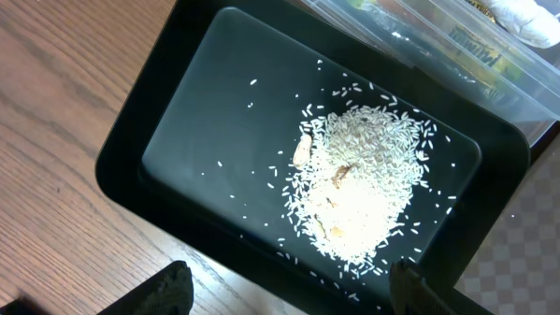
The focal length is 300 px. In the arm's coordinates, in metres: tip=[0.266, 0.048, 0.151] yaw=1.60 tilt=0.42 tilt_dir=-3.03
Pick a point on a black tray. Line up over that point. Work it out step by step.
Black tray: pixel (265, 42)
Spot straight below the gripper: (293, 202)
Gap right in the picture ≈ -0.025 m
Gap up in the picture ≈ 0.131 m
Picture right, in the arm's axes = (cos(yaw), sin(yaw)) = (cos(1.60), sin(1.60)) = (-0.029, 1.000)
Picture up, in the arm's axes = (-sin(yaw), cos(yaw)) = (-1.000, -0.029)
Move = gap right × picture right + gap up × picture up = -0.025 × (-0.029, 1.000) + 0.131 × (-1.000, -0.029) = (-0.130, -0.029) m
Target = tip + move = (0.266, 0.048) + (-0.130, -0.029) = (0.136, 0.019) m
Length of the move = √((-0.130)² + (-0.029)²) = 0.133 m
Lined up to begin with (within 0.02 m)? 0.133 ≥ 0.02, so no
